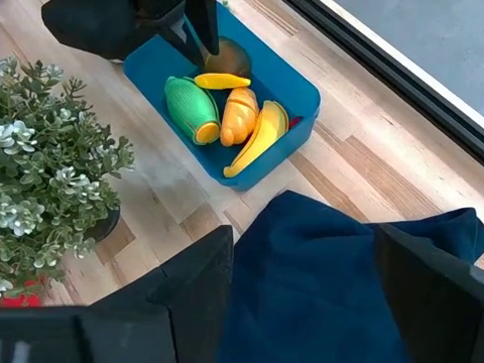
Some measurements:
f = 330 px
(1) Is the target, the navy cloth seen at (x=352, y=263), left or right of where the fingers are?
Solution: right
(2) In the camera's picture, would you move the gripper up or down to point at the teal tupperware seen at (x=294, y=96)?
Solution: up
(3) Approach-axis distance from fingertips to the teal tupperware seen at (x=294, y=96), please. Report lengths in cm.
Solution: roughly 25.4 centimeters
(4) Where is the navy cloth seen at (x=352, y=263) vertically relative to where my hand is pointing, in the wrist camera image (cm)?
Solution: 11.6 centimeters down
